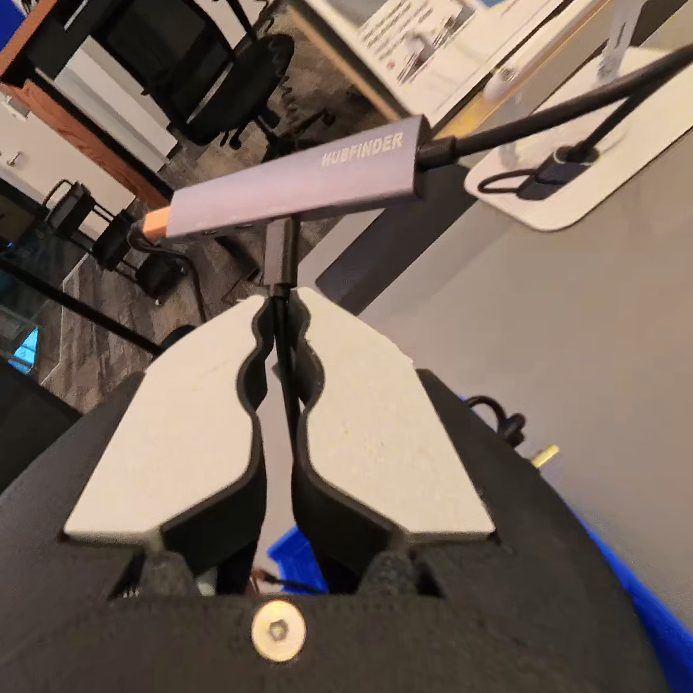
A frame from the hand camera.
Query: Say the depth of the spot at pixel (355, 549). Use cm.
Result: 7.1 centimetres
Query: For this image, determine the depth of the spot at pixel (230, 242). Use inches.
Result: 83.0 inches
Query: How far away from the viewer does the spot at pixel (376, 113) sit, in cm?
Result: 210.5 centimetres
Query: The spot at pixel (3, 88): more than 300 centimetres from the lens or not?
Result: nope
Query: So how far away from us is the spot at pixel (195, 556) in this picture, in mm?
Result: 66 millimetres
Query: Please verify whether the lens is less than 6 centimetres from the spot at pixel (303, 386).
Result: nope
